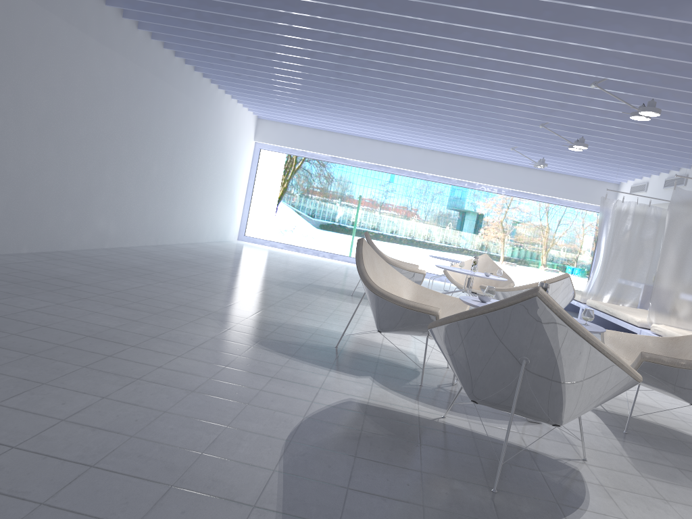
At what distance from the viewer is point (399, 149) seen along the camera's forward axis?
37.9 feet

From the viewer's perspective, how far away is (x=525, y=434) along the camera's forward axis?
2.92m

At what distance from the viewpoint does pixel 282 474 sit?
1.97 meters

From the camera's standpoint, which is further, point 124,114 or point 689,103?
point 124,114

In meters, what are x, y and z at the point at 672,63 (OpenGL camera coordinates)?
(2.56, 1.53, -4.70)

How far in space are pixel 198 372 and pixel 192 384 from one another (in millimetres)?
199

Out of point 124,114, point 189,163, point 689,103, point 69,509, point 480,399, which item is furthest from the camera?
point 189,163

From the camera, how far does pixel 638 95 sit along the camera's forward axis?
541cm

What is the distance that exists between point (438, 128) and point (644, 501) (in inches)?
287

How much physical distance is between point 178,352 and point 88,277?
2.06 meters

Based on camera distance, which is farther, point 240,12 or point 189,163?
point 189,163

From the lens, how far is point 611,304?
8.05 metres

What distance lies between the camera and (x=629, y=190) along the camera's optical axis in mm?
10578

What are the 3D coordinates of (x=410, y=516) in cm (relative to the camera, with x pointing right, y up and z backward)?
(20, -79, -185)

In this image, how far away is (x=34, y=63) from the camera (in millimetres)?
5026

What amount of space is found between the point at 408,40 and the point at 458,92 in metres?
1.84

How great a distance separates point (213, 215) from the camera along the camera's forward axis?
33.9ft

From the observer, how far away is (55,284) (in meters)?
4.27

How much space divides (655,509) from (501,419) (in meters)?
0.90

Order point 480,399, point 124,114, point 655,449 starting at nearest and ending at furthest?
point 480,399
point 655,449
point 124,114

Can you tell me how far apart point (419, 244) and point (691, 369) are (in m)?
10.3

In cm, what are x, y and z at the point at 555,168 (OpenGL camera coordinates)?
(382, 165, -1090)

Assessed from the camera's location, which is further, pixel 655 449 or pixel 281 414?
pixel 655 449
